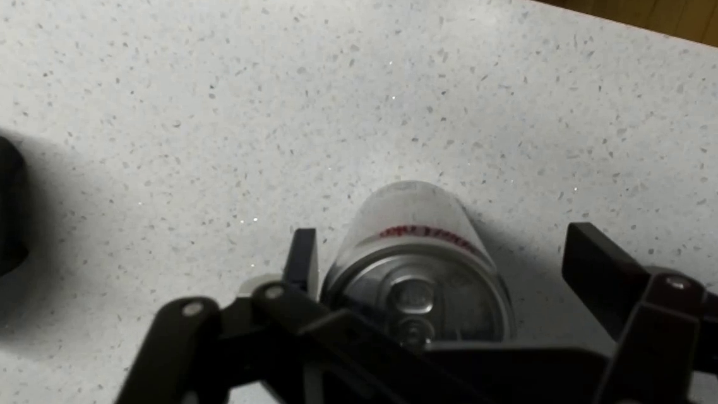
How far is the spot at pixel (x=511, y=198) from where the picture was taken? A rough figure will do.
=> 0.22 metres
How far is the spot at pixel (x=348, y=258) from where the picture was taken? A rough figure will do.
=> 0.13 metres
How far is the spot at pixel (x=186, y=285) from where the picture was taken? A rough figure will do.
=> 0.25 metres
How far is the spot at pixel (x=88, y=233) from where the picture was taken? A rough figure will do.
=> 0.25 metres
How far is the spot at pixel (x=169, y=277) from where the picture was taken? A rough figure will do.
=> 0.25 metres
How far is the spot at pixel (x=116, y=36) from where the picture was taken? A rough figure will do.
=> 0.23 metres
